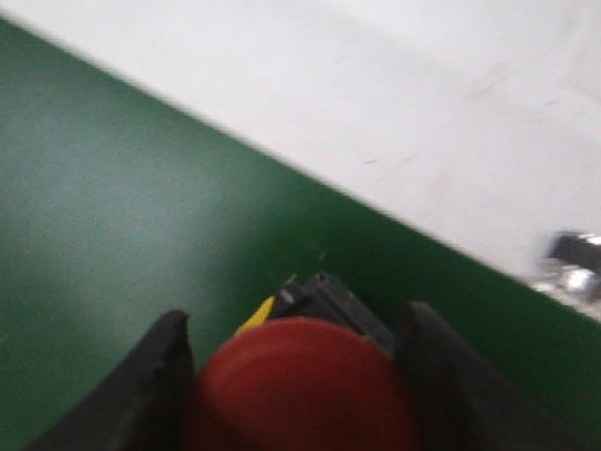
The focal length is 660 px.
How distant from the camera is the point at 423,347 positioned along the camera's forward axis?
0.320 feet

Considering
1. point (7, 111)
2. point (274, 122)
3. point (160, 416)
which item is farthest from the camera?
point (274, 122)

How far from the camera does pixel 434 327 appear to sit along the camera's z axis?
104 mm

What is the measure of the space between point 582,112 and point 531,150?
1.11 inches

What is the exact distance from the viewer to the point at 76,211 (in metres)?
0.21

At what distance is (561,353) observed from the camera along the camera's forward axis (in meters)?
0.21

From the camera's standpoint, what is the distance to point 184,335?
0.10 meters

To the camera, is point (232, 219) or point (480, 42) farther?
point (480, 42)

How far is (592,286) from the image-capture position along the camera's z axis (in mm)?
235

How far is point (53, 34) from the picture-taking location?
0.28 metres

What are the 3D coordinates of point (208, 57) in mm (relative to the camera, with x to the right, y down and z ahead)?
(-39, -72, 280)

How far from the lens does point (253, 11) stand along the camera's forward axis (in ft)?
0.93

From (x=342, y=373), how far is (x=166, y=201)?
12.3cm

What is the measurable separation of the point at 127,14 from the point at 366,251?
0.15m

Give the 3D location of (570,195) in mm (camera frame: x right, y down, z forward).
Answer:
(114, -13, 285)

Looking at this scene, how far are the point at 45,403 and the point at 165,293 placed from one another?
48 millimetres

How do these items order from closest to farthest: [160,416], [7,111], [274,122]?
[160,416] < [7,111] < [274,122]

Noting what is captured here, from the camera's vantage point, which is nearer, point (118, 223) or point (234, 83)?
point (118, 223)

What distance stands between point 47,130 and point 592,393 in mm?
186

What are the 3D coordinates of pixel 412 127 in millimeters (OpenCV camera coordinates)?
(48, -42, 283)

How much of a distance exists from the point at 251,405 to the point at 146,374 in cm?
1.6

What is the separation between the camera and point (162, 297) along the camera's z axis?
20.6 centimetres

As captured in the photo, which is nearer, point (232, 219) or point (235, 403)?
point (235, 403)
